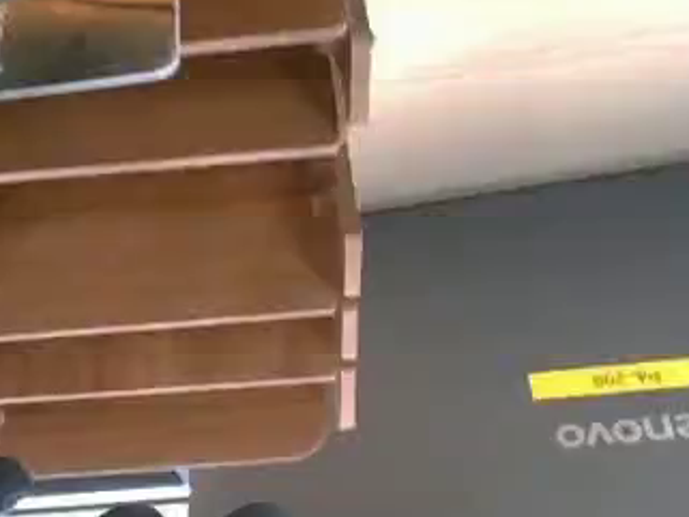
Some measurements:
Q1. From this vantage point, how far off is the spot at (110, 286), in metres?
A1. 0.219 m.

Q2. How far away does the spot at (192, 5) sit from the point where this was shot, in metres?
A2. 0.165 m.

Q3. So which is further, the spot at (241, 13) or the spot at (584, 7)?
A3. The spot at (584, 7).

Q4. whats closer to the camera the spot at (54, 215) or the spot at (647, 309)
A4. The spot at (54, 215).

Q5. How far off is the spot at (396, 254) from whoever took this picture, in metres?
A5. 0.448 m.

